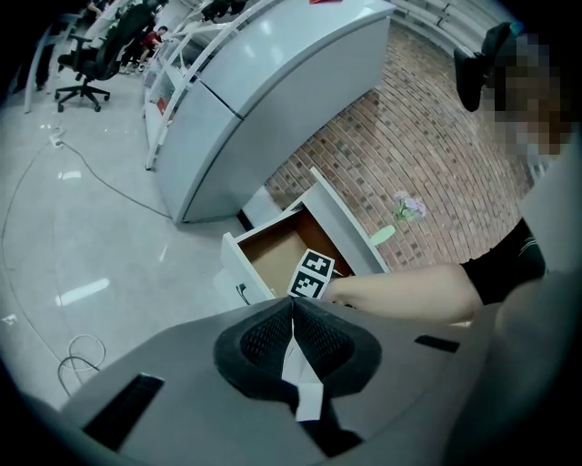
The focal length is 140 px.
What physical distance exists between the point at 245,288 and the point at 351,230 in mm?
317

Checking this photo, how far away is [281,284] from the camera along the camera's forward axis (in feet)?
1.396

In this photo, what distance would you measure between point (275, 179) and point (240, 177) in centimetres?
35.5

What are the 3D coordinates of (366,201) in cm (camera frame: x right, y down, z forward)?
(49.9, -20.8, 85.9)

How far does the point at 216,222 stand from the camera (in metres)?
0.982

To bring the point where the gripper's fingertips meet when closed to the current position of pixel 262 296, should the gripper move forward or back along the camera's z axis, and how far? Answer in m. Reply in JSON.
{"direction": "forward", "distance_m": 0.138}

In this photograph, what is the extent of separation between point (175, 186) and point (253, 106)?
1.906 feet

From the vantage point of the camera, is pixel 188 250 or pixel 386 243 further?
pixel 386 243

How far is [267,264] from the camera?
1.419 feet

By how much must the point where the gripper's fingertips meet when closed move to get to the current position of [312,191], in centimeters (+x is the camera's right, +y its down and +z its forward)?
(5.2, -17.6, 29.2)

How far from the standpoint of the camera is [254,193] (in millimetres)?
1085

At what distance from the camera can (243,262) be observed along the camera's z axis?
238 mm

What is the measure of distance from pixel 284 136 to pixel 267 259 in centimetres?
67.8

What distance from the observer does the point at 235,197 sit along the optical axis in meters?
0.947

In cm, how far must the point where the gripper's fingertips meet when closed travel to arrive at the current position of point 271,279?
32.8

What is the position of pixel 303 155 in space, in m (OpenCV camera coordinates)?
(0.080, -0.578, 0.949)

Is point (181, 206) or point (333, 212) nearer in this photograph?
point (333, 212)

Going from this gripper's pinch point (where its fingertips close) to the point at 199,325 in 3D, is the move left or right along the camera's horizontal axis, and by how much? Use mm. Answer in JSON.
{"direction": "left", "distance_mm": 57}

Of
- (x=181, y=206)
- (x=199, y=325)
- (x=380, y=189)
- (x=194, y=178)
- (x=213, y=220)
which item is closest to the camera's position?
(x=199, y=325)

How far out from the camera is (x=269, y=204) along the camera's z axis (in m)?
1.083

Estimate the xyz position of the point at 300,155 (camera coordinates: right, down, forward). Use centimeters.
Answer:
(6.1, -58.2, 95.7)

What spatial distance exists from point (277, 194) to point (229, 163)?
0.514 m

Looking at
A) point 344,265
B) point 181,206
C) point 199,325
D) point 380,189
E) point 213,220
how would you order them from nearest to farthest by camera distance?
point 199,325, point 344,265, point 181,206, point 380,189, point 213,220

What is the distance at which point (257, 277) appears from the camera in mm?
241

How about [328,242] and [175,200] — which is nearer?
[328,242]

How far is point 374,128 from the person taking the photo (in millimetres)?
728

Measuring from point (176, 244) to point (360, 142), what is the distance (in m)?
1.331
